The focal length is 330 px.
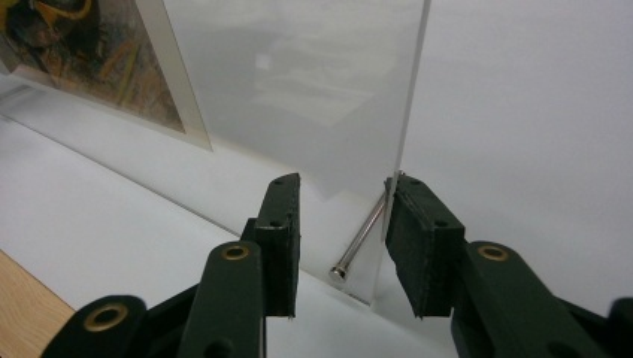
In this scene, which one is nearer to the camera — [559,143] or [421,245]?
[421,245]

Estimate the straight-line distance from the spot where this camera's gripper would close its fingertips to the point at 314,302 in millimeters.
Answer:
54

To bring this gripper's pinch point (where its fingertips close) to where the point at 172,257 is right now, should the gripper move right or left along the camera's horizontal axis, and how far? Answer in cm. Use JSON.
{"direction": "left", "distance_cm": 8.1}

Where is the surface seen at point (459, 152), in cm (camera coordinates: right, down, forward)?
(7.8, -1.5, 17.5)

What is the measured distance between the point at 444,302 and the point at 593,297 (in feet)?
0.306

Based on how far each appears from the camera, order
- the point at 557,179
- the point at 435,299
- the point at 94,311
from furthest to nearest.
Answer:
the point at 557,179
the point at 435,299
the point at 94,311

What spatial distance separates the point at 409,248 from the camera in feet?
0.277

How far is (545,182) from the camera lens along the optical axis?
6.21 inches

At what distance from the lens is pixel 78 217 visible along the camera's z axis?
18.8cm

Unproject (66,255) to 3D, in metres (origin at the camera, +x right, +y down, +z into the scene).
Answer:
(-0.134, 0.041, 0.173)

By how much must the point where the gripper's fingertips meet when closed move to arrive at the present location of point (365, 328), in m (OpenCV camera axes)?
(0.011, 0.052, 0.019)

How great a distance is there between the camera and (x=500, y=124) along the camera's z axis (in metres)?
0.183

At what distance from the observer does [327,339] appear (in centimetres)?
13.1

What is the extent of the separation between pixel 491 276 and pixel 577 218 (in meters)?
0.118

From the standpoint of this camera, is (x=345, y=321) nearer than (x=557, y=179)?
Yes

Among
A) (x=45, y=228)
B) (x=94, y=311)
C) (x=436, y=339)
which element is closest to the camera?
(x=94, y=311)

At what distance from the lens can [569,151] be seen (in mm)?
167

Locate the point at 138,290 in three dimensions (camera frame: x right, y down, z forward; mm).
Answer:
(-85, 53, 155)

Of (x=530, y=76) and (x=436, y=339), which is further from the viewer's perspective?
(x=530, y=76)

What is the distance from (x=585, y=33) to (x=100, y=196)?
0.333 meters

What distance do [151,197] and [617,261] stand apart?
227mm

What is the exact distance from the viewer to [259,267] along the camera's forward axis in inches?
2.59

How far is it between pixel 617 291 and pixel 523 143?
3.11 inches

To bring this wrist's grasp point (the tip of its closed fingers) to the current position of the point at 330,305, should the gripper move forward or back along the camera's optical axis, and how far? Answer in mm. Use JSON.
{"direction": "forward", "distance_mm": 26}

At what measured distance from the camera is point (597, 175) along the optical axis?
0.513ft

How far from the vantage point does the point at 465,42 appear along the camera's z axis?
23.2cm

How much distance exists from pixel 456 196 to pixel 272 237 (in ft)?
0.381
